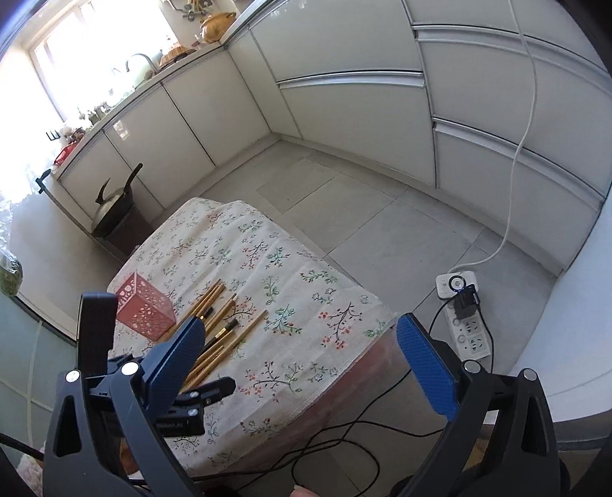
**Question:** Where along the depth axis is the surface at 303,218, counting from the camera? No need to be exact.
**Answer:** 843 mm.

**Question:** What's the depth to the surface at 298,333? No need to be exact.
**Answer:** 279 mm.

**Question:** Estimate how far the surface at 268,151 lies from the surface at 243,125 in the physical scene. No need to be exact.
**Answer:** 232 mm.

